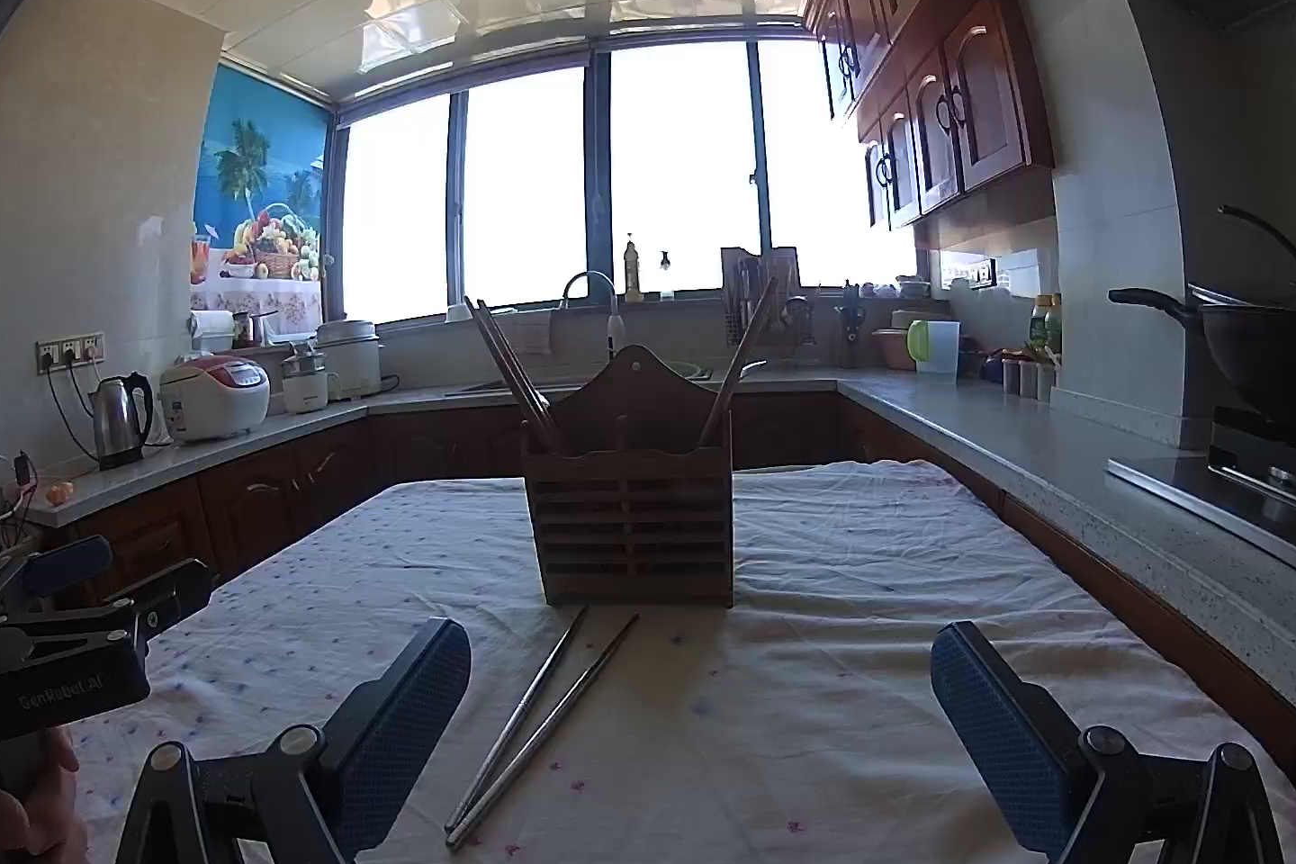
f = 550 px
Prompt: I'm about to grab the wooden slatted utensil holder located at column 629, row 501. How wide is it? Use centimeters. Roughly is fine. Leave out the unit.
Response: 14

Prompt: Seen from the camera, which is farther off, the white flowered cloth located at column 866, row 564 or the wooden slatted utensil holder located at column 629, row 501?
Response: white flowered cloth

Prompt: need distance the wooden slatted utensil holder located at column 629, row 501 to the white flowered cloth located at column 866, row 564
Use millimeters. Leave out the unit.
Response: 192

